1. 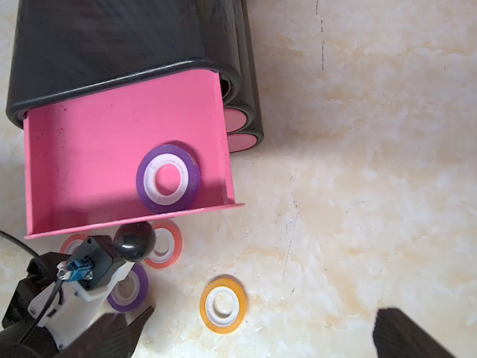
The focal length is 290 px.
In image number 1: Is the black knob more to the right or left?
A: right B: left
B
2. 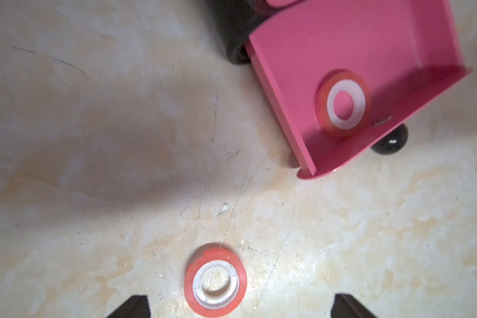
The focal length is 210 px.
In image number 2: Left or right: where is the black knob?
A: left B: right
B
